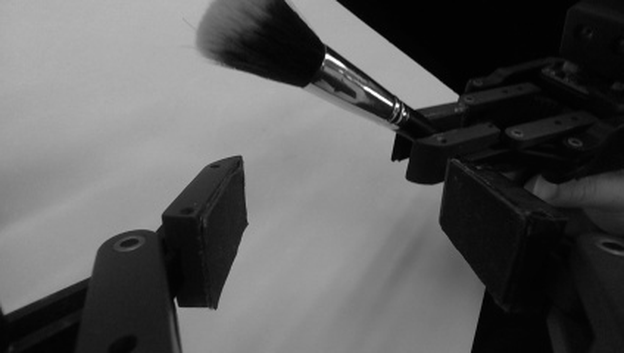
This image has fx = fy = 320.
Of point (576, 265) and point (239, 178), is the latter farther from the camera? yes
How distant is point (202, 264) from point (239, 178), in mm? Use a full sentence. The direct distance between point (239, 178) and point (202, 264) works out to 32 millimeters.
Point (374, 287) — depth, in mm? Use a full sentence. The distance from the camera to point (374, 287) is 237 millimeters.
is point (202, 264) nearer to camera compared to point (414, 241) yes
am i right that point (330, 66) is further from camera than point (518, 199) yes
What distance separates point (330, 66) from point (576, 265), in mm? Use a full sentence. The segment joining point (330, 66) and point (576, 265) has a length of 84 millimeters.
